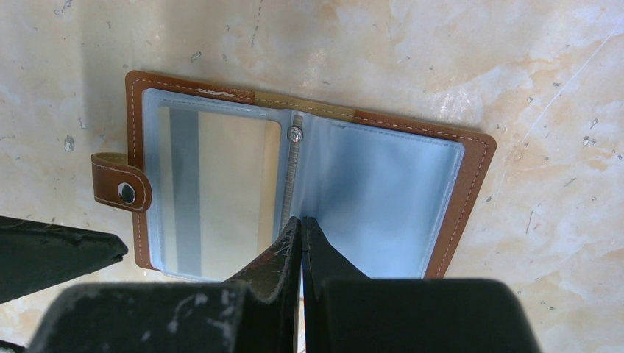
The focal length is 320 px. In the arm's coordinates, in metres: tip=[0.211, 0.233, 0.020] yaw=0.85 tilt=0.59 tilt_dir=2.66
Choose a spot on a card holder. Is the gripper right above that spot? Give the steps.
Card holder: at (246, 158)
Where the gripper would land: (305, 218)
Gap right in the picture ≈ -0.026 m
Gap up in the picture ≈ 0.029 m
Picture right, in the arm's axes = (cos(yaw), sin(yaw)) = (cos(0.85), sin(0.85)) = (0.660, 0.751)
Picture up, in the arm's axes = (-sin(yaw), cos(yaw)) = (-0.751, 0.660)
Move = gap right × picture right + gap up × picture up = -0.026 × (0.660, 0.751) + 0.029 × (-0.751, 0.660) = (-0.039, 0.000) m
New position = tip + move = (0.211, 0.233) + (-0.039, 0.000) = (0.172, 0.233) m
Distance to move = √((-0.039)² + 0.000²) = 0.039 m
Lined up (within 0.02 m)? 0.039 ≥ 0.02, so no
